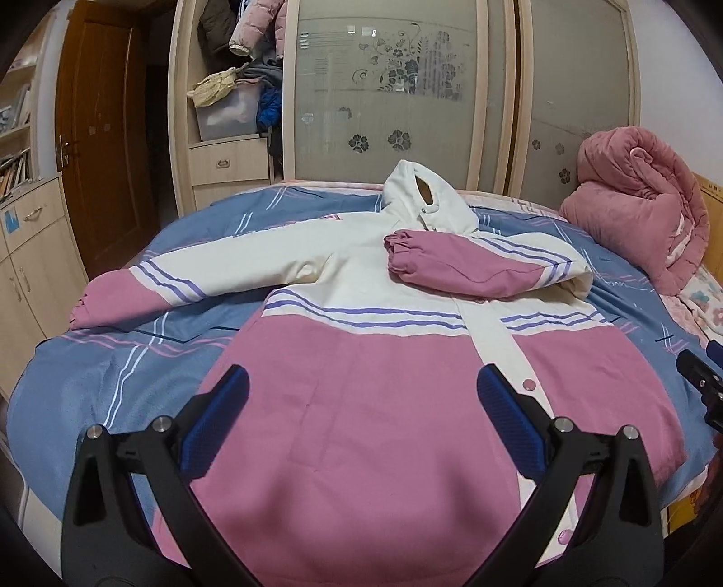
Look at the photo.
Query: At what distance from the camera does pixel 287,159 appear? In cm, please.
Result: 103.0 centimeters.
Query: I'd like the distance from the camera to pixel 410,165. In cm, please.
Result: Somewhere near 67.5 centimeters.
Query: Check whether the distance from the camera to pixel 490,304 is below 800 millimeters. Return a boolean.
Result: True
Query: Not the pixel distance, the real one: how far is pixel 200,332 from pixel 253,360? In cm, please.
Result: Approximately 10.5 centimeters.
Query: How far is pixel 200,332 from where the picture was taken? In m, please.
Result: It's 0.279 meters away.
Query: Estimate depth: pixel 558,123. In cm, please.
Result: I'd estimate 86.4 centimeters.
